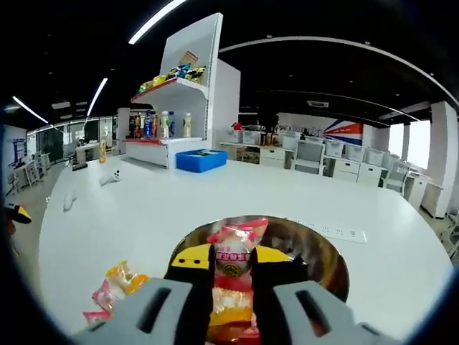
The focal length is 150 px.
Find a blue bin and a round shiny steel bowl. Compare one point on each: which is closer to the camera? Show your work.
Blue bin: at (188, 162), depth ≈ 77.7 cm
Round shiny steel bowl: at (294, 238), depth ≈ 19.2 cm
Comparison: 19.2 < 77.7
Closer: round shiny steel bowl
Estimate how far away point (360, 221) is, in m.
0.338
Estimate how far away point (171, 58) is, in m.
1.051
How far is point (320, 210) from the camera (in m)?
0.425
